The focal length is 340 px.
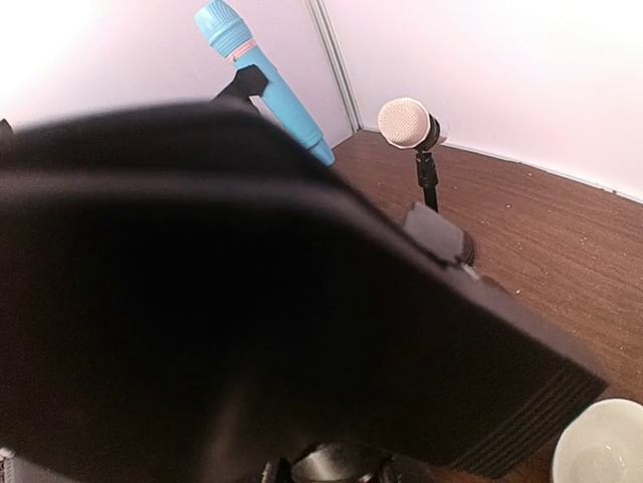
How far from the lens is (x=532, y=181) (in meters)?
0.54

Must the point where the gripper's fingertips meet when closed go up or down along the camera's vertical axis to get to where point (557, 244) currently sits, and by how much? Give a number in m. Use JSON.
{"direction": "up", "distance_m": 0.047}

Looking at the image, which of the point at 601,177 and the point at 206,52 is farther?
the point at 206,52

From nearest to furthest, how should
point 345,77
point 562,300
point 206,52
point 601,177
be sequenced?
1. point 562,300
2. point 601,177
3. point 206,52
4. point 345,77

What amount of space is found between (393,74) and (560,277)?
0.59m

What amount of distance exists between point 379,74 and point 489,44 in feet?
1.04

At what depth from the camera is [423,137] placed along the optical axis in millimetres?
305

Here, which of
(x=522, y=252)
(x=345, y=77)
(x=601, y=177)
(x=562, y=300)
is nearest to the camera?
(x=562, y=300)

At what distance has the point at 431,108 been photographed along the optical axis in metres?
0.72

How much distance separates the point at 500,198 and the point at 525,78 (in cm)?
23.1

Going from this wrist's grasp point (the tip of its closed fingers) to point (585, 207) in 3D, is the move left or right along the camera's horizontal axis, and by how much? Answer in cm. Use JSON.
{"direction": "right", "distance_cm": 42.6}

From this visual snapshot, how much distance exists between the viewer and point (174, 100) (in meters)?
0.64

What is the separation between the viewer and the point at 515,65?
0.50m

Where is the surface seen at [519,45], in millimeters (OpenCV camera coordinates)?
(339, -338, 465)

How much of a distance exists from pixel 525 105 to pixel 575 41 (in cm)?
16.5

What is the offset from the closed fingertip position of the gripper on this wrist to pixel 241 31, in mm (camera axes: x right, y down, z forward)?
(-89, -268, 208)

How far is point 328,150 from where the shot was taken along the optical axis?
1.304 ft

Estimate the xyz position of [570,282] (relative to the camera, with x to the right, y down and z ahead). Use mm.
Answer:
(324, 57, 371)

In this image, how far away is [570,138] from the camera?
1.617 ft

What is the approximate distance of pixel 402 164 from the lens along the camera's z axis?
2.322ft

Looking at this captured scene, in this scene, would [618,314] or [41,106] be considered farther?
[41,106]

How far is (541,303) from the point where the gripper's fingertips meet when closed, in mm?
389

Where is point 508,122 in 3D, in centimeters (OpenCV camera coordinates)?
(36.1, -23.1, 58.3)

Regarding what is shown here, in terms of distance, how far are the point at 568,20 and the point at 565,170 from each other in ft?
0.92

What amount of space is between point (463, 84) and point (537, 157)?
8.29 inches

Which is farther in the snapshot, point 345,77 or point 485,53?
point 345,77

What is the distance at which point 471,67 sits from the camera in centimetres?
57.2
